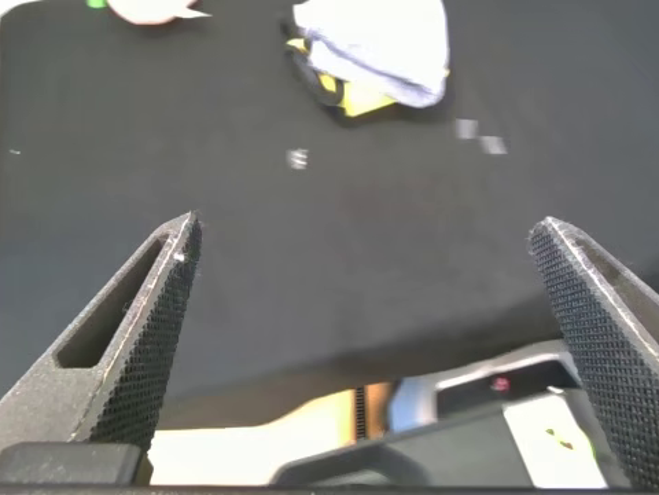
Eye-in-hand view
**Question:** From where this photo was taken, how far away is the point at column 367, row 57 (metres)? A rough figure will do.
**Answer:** 0.49 metres.

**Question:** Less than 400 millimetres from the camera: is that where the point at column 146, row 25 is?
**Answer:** no

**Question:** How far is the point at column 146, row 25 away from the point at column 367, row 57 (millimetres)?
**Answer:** It comes to 335 millimetres.

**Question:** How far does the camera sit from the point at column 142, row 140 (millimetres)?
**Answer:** About 532 millimetres from the camera.

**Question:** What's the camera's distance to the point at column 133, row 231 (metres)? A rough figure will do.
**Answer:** 0.48 metres or so.

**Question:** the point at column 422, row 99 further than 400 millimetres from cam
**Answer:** yes

